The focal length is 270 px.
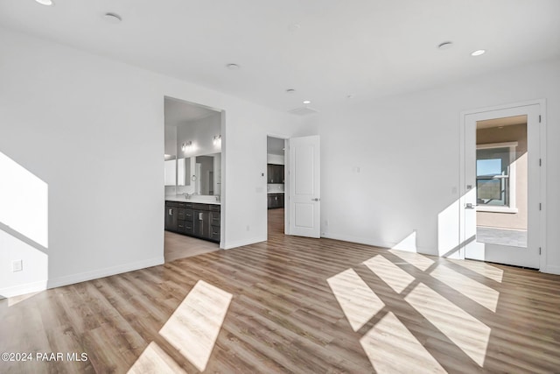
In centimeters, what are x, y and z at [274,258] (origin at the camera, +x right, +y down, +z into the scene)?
(-10, 120, 446)

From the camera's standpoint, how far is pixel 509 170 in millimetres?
4027

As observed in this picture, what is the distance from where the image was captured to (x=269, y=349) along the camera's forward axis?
2006 mm

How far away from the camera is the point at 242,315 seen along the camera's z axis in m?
2.50

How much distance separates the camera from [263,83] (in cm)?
451

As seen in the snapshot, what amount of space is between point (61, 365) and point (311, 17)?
141 inches

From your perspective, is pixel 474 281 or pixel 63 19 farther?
pixel 474 281

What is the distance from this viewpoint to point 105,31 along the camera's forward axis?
9.77ft

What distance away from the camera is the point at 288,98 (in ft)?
17.4

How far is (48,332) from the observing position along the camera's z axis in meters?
2.22

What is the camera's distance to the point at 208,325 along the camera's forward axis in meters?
2.33

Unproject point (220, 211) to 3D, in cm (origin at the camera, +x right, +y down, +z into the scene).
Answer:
(-118, 49, 530)

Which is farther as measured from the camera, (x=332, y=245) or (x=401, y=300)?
(x=332, y=245)

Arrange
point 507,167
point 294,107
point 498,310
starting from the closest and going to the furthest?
point 498,310 → point 507,167 → point 294,107

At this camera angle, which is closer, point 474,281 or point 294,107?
point 474,281

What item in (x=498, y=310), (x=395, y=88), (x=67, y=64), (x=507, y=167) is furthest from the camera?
(x=395, y=88)

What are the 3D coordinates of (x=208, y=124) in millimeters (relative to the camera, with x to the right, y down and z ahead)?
(-1821, -1587, 6789)

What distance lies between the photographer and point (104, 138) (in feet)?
11.7

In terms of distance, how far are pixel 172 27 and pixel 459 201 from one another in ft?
16.0

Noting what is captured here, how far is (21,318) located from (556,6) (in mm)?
5812

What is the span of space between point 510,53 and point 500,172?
1.67 m

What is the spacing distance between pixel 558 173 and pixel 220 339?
4.79m

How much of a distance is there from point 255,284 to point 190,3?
3093 mm
